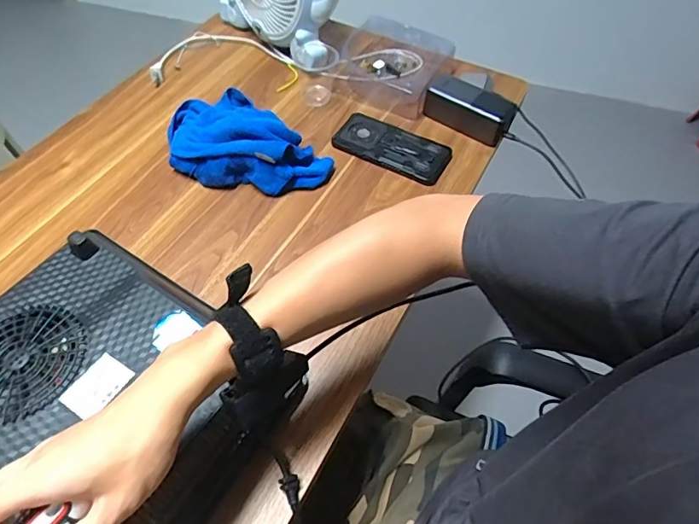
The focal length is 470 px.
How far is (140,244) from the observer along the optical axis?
591 millimetres

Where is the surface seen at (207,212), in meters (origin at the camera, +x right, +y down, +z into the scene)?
(-0.194, -0.067, 0.636)

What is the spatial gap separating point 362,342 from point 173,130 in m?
0.437

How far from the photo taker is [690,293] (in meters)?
0.268

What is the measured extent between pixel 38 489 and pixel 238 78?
734 millimetres

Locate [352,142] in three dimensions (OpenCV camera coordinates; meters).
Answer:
(0.004, -0.180, 0.715)

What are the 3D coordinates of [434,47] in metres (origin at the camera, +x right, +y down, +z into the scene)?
(0.153, -0.388, 0.864)

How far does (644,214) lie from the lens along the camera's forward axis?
303mm

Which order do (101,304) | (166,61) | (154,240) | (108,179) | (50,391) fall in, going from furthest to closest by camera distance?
(166,61), (108,179), (154,240), (101,304), (50,391)

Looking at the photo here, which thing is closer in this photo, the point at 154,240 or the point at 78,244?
the point at 78,244

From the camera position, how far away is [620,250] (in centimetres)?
29.3

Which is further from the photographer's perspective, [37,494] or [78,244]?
[78,244]

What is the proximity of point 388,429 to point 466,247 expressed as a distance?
352mm

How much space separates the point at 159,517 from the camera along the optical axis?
0.411m

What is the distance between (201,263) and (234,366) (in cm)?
29.1

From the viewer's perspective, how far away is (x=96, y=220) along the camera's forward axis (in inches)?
24.16

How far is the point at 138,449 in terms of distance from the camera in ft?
0.952

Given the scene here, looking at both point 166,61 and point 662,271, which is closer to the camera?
point 662,271

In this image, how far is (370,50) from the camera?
2.868ft

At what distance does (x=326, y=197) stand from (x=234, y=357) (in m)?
0.371

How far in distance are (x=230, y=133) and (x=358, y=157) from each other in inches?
7.42

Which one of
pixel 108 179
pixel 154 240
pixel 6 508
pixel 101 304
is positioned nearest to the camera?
pixel 6 508

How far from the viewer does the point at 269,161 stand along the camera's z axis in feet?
2.068
